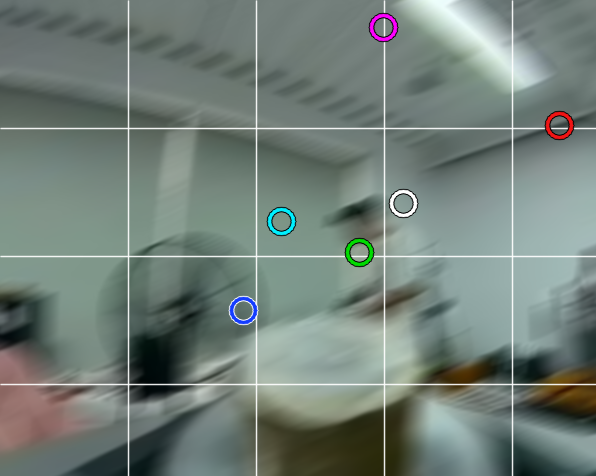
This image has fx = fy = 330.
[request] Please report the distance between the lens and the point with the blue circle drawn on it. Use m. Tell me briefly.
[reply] 1.91 meters or so.
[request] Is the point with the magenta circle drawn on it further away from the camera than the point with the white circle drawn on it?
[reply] No
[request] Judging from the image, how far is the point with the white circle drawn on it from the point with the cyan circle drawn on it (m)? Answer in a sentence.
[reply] They're about 1.43 meters apart.
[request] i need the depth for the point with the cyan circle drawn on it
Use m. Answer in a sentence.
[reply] I'd say 3.07 meters.
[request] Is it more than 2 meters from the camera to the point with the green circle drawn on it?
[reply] Yes
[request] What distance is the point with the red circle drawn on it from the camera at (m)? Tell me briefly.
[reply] Looks like 2.64 meters.
